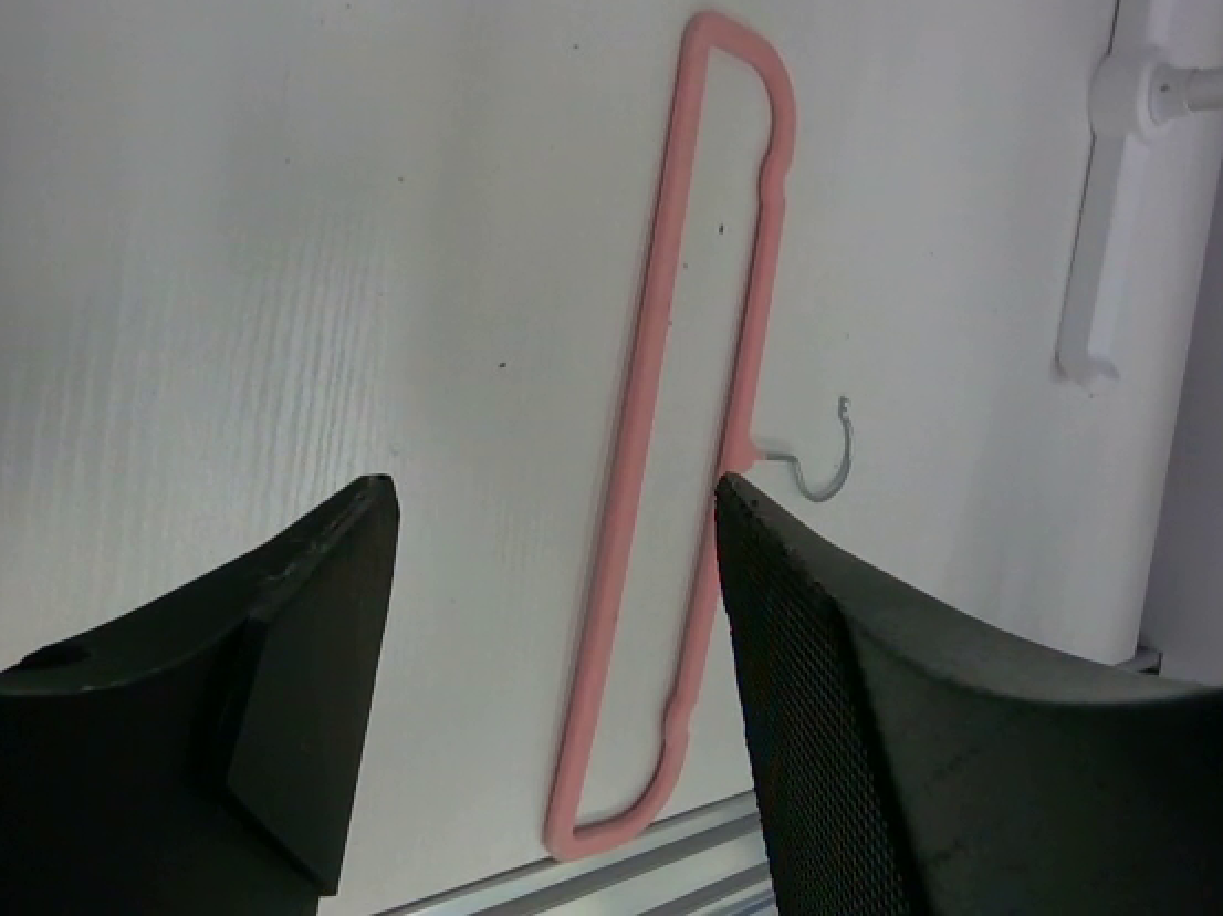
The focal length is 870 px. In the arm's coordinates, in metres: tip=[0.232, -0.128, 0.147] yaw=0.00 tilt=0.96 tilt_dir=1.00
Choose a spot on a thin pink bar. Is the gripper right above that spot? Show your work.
Thin pink bar: pixel (711, 32)
Where the gripper would land: (277, 413)
Gap right in the picture ≈ 0.173 m
Gap up in the picture ≈ 0.136 m
Picture right, in the arm's axes = (cos(yaw), sin(yaw)) = (cos(0.00), sin(0.00)) = (1.000, 0.000)
Picture up, in the arm's axes = (-sin(yaw), cos(yaw)) = (0.000, 1.000)
Move = gap right × picture right + gap up × picture up = 0.173 × (1.000, 0.000) + 0.136 × (0.000, 1.000) = (0.173, 0.136) m
Goal = tip + move = (0.232, -0.128) + (0.173, 0.136) = (0.405, 0.008) m
Distance to move = √(0.173² + 0.136²) = 0.220 m
Lined up (within 0.02 m)? 0.220 ≥ 0.02, so no
